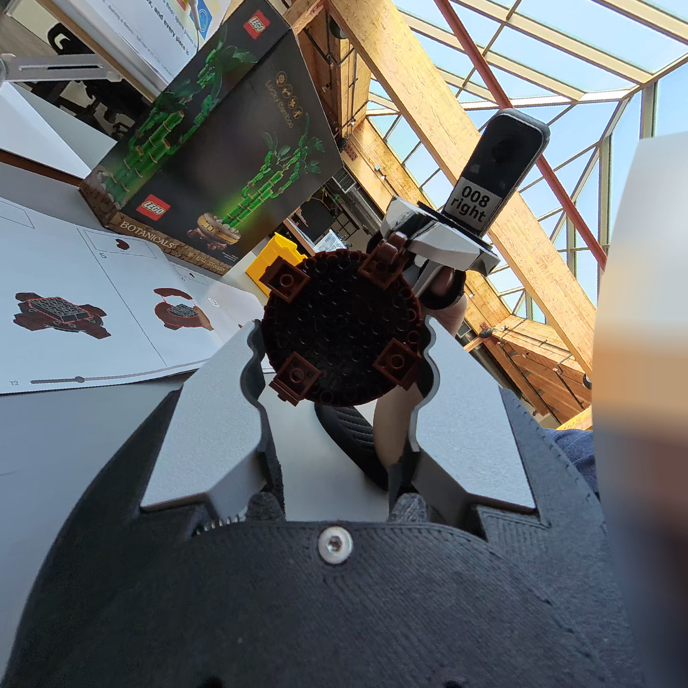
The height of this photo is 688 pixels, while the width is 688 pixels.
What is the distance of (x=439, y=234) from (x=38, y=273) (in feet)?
0.873

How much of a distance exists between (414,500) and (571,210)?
5580 millimetres

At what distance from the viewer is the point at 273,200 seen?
1.337ft

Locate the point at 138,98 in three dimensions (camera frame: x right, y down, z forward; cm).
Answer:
(-140.0, -167.3, 196.3)

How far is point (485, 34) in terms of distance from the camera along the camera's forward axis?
465.2cm

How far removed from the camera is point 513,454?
0.226 feet

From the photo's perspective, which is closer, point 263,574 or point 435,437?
point 263,574

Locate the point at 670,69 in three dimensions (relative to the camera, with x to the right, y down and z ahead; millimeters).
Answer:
(4600, -3863, 4065)

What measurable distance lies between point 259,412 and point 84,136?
0.564m

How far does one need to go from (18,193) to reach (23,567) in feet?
0.928

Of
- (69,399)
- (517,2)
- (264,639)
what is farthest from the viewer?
(517,2)

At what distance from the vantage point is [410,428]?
7.6 cm

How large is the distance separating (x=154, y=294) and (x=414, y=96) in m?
4.914

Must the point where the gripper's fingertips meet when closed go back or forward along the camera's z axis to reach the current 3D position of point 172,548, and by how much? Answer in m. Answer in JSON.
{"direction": "back", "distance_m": 0.099}

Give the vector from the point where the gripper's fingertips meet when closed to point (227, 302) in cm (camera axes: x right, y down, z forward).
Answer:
(-17.0, -4.6, 27.0)

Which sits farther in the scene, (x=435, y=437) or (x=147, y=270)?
(x=147, y=270)

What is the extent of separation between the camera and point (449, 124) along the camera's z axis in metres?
3.894

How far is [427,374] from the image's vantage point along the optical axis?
0.101 metres

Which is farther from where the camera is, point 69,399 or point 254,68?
point 254,68

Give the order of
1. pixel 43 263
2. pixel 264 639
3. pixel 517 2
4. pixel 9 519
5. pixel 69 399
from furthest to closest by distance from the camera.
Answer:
pixel 517 2 > pixel 43 263 > pixel 69 399 > pixel 9 519 > pixel 264 639

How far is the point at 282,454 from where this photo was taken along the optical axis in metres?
0.289

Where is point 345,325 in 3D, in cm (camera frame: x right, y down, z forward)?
(0.1, -0.9, 13.7)

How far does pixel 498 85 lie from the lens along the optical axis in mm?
3775

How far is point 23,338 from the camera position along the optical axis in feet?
0.536

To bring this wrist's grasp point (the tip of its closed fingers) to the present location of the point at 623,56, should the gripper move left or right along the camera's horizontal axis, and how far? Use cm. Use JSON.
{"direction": "right", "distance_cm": 410.3}

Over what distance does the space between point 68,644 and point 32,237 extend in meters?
0.287

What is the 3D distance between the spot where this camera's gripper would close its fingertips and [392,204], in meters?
0.079
